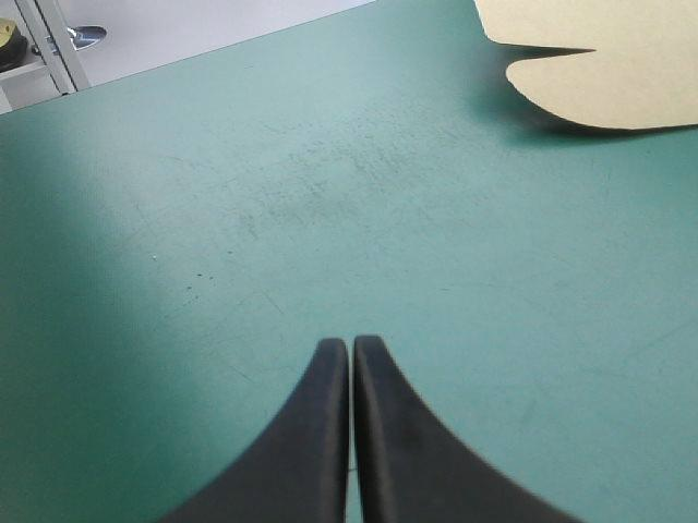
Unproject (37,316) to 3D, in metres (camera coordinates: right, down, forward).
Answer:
(-0.223, 0.060, 0.395)

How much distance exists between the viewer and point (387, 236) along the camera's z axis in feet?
1.369

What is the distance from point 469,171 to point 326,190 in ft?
0.411

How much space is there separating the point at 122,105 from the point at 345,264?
408mm

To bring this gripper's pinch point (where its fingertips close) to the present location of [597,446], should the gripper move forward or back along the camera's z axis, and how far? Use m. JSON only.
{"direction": "forward", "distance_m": 0.157}

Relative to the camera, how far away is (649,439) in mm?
277

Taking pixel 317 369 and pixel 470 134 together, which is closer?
pixel 317 369

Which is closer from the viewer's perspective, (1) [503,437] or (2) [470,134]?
(1) [503,437]

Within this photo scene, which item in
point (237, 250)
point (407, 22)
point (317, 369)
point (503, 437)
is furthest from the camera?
point (407, 22)

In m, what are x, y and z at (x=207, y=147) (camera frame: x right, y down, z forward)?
(-0.140, -0.089, 0.553)

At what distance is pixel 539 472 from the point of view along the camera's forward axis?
27.1cm

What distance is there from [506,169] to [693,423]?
243mm

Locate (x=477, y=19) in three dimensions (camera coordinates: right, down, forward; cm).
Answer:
(17.7, -28.9, 72.6)

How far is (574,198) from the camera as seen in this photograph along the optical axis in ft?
1.392

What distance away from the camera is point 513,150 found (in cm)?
48.5

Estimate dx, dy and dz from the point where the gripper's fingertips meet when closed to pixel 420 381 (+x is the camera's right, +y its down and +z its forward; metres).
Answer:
(0.043, 0.055, 0.197)

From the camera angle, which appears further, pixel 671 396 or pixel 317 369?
pixel 671 396

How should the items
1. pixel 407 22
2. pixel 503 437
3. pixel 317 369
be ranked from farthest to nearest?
pixel 407 22 > pixel 503 437 > pixel 317 369

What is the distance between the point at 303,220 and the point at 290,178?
0.066 meters

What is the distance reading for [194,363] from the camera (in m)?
0.346

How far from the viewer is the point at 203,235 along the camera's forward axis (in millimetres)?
445

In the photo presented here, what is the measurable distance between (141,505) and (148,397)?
6.6 centimetres

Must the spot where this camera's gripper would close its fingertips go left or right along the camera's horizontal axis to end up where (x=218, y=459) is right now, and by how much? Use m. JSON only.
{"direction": "left", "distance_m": 0.070}

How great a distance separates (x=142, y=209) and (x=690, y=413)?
42.8 centimetres

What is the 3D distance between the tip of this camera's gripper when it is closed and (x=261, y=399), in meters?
0.217

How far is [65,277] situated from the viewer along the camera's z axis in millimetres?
425

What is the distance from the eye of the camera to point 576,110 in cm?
49.0
